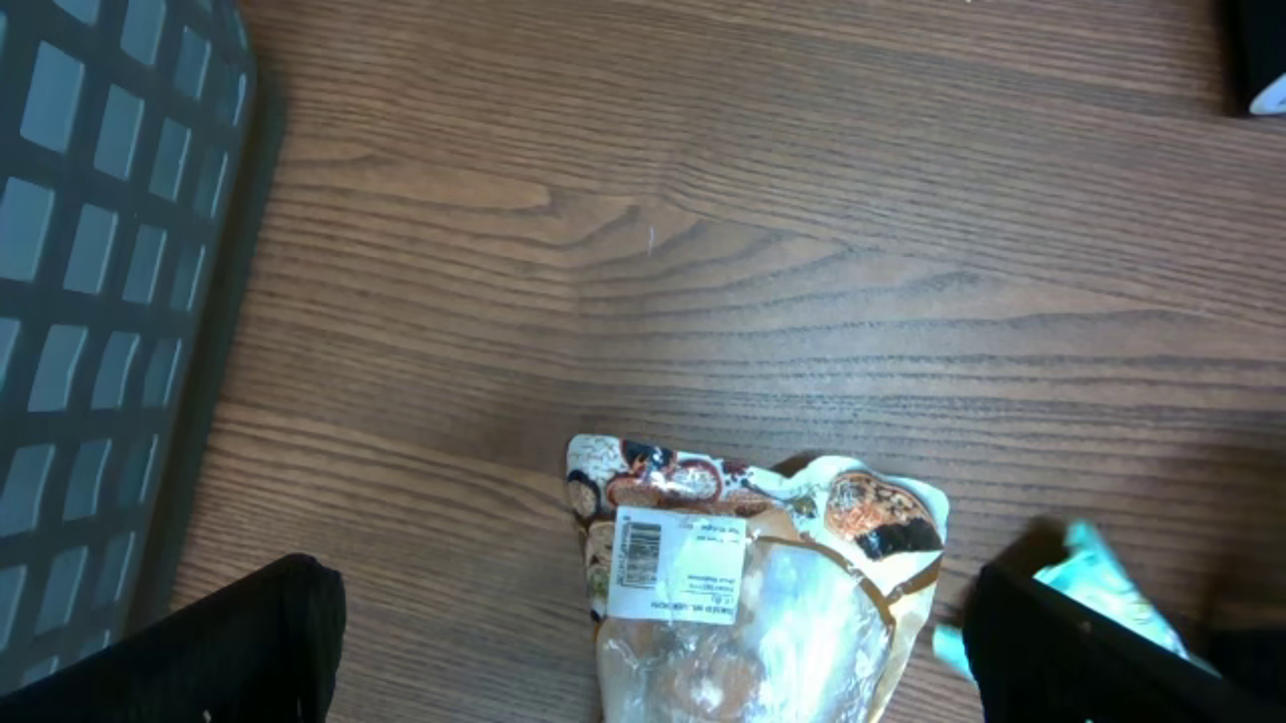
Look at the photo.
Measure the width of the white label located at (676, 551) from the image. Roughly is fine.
5 cm
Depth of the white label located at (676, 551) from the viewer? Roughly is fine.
24 cm
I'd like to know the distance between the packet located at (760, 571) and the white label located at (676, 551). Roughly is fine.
4 cm
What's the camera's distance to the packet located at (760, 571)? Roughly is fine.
25 cm
